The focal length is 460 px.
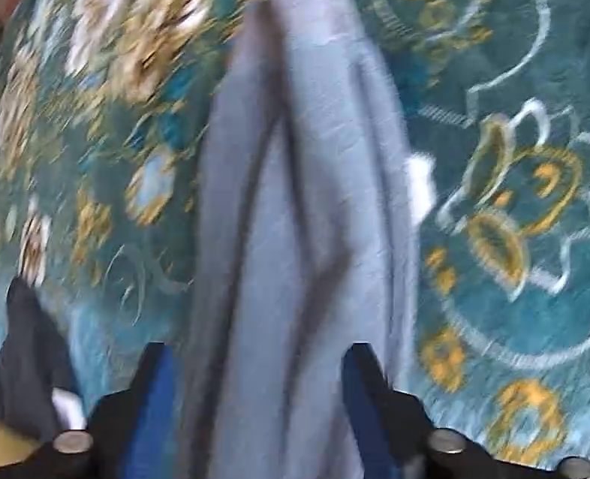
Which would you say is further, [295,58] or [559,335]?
[295,58]

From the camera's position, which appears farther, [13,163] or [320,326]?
[13,163]

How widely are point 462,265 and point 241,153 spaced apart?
0.14 metres

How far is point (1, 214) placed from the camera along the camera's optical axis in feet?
2.80

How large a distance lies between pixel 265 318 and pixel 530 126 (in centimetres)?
16.8

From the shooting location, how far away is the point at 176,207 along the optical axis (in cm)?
36.2

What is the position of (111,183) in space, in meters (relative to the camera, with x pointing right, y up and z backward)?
(-0.193, 0.059, -0.456)

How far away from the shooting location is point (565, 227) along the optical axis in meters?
0.17

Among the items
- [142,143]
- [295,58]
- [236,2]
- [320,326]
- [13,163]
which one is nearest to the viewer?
[295,58]

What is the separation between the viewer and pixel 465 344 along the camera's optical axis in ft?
0.63

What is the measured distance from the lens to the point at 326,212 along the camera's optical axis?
0.23 meters

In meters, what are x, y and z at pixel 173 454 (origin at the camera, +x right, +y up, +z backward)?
(-0.100, -0.183, -0.350)

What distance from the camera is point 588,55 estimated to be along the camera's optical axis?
16.0 cm

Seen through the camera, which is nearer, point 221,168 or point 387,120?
point 387,120

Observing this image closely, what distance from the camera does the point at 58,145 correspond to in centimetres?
60.1

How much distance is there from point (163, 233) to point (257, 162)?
15.3 centimetres

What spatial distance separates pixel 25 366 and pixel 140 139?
1.119 ft

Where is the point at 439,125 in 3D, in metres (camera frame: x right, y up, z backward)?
(0.070, 0.054, -0.209)

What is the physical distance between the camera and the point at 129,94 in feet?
1.46

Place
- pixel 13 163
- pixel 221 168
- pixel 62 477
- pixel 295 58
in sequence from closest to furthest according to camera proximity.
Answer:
pixel 62 477, pixel 295 58, pixel 221 168, pixel 13 163

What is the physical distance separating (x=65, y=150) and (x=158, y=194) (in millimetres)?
287

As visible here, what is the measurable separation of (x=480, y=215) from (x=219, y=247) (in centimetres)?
15.9

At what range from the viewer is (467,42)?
0.654 ft
